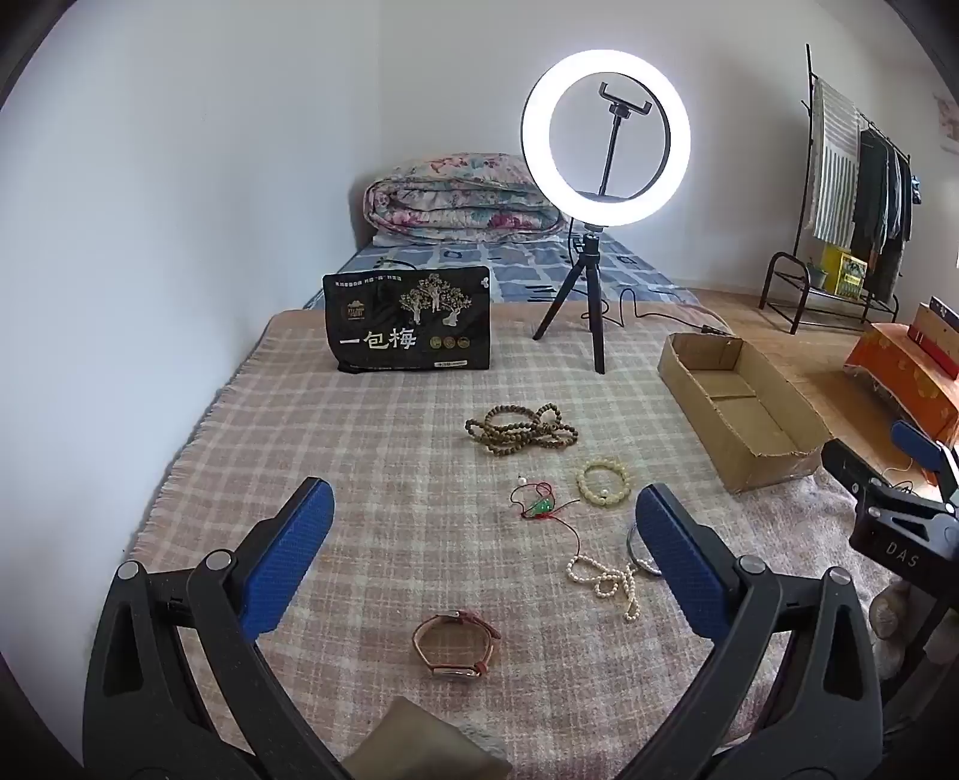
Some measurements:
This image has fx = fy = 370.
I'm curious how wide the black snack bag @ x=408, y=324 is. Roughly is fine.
Around 14 cm, I'd say.
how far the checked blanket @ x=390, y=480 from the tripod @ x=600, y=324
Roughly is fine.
37 cm
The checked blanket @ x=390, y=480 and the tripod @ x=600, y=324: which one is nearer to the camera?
The checked blanket is the nearer one.
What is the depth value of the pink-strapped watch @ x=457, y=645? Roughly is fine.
About 23 cm from the camera.
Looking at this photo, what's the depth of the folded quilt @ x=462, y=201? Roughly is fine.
It's 117 cm away.
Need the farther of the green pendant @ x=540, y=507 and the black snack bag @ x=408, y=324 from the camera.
The black snack bag lies farther out.
